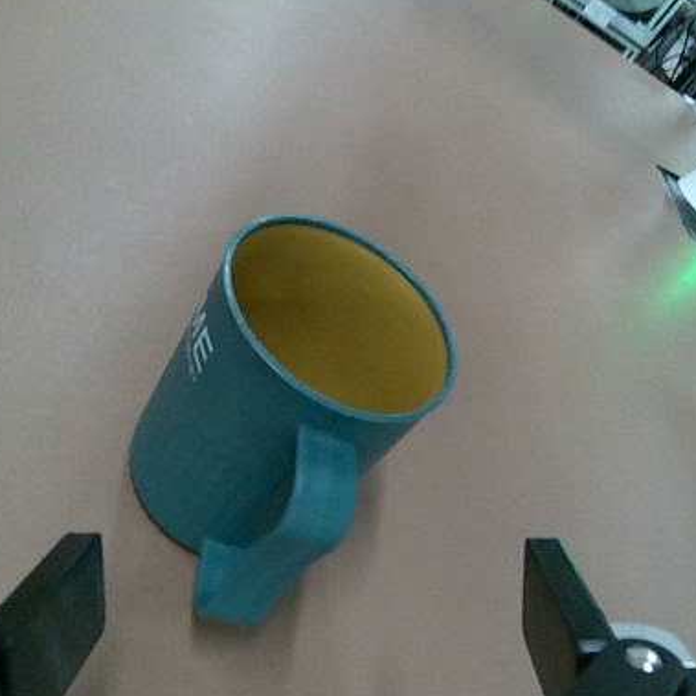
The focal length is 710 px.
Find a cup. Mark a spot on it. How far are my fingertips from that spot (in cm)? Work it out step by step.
Where the fingertips would meet: pixel (315, 550), depth ≈ 16.4 cm
Cup: pixel (314, 355), depth ≈ 26.2 cm
Forward = object depth - fingertip depth = 26.2 - 16.4 = 9.8 cm
Right of the fingertips ≈ -0.6 cm
Down from the fingertips ≈ -3.5 cm
Total distance = √(forward² + right² + down²) = √(9.8² + (-0.6)² + (-3.5)²) = 10.4 cm
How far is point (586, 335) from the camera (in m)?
0.50
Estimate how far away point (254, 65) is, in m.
0.52
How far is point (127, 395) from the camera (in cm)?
26.8
